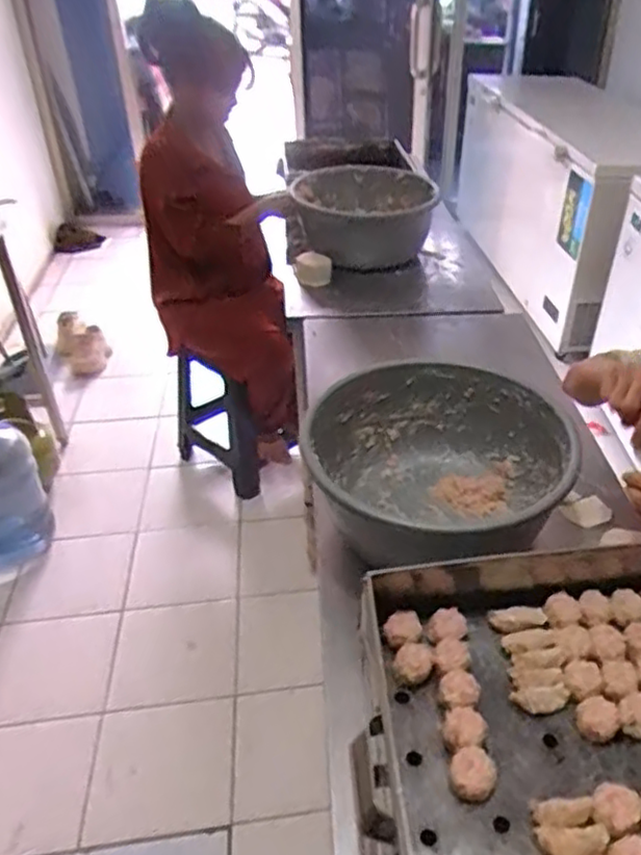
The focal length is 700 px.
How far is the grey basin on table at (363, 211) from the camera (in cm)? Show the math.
Opposite edges: (291, 199), (439, 199)
True size ≈ 38.9 cm
Size in pixels = 439 - 291 = 148 px
Depth = focal length · true size / size in pixels = 700 · 38.9 / 148 = 184.0 cm
